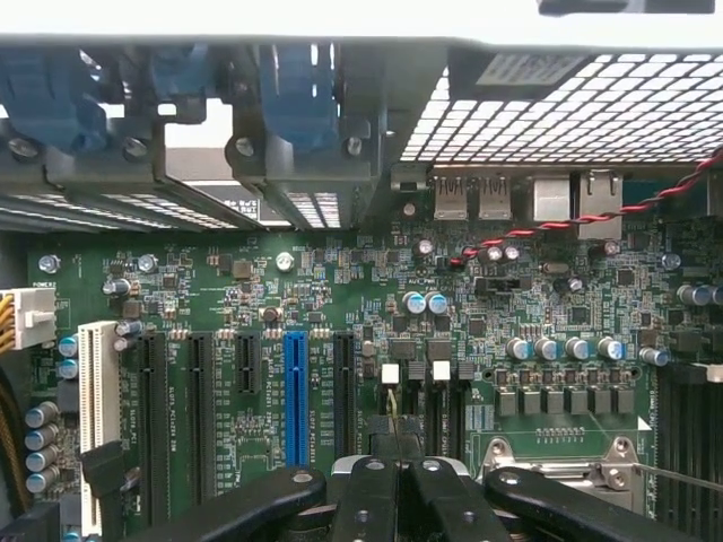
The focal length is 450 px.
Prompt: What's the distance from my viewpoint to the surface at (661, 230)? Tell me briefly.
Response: Looks like 19.9 centimeters.

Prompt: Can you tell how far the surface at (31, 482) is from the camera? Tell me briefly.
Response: Roughly 18.4 centimeters from the viewpoint.

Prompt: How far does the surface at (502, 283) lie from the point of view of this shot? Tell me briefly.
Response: I'd say 18.8 centimeters.

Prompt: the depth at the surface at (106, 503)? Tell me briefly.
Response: The surface at (106, 503) sits about 17.6 centimeters away.

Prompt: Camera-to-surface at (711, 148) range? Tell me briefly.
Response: Around 14.3 centimeters.

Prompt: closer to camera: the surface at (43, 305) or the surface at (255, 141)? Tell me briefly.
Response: The surface at (255, 141) is the nearer one.

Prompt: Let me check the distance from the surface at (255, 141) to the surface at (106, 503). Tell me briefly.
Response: Somewhere around 16.9 centimeters.

